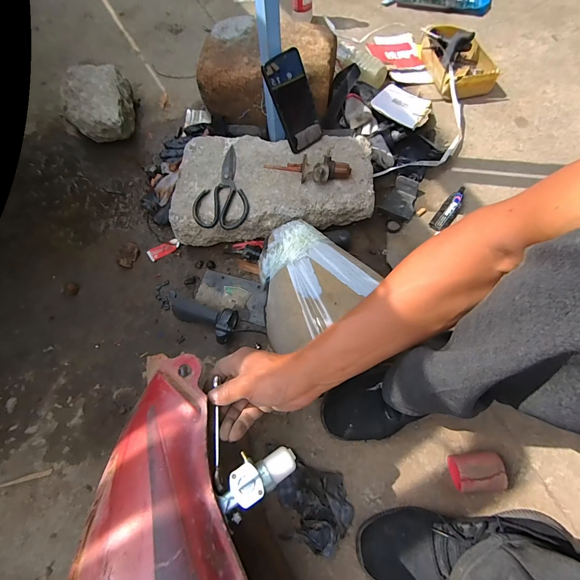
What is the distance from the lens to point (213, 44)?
29.09 inches

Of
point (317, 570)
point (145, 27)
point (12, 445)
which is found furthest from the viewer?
point (145, 27)

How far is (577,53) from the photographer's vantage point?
931 mm

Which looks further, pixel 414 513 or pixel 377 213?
pixel 377 213

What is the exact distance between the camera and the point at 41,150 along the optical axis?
2.705ft

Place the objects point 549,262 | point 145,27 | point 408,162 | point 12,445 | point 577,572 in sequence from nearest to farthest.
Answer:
point 549,262, point 577,572, point 12,445, point 408,162, point 145,27

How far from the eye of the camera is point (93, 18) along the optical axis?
40.55 inches

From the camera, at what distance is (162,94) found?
2.986 ft

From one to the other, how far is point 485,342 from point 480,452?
413 millimetres

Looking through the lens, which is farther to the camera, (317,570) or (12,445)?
(12,445)

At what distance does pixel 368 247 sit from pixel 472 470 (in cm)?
44.8

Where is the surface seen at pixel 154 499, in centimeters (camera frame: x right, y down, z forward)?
(-12.8, 19.8, 29.7)

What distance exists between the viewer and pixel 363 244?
0.71 metres

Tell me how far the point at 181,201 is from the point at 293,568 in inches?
26.15

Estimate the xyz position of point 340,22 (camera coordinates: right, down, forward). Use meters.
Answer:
(0.168, -0.897, 1.052)

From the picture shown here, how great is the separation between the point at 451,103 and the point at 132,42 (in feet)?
3.25

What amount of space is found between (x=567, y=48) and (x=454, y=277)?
1.17 meters

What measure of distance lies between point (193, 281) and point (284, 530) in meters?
0.48

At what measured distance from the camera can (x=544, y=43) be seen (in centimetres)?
97.5

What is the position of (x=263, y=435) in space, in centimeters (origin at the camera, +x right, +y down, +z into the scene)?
(-4.7, 25.6, 55.1)

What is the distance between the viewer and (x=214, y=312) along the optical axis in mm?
613

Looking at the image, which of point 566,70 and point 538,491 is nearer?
point 538,491

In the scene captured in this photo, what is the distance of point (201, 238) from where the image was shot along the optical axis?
667 mm
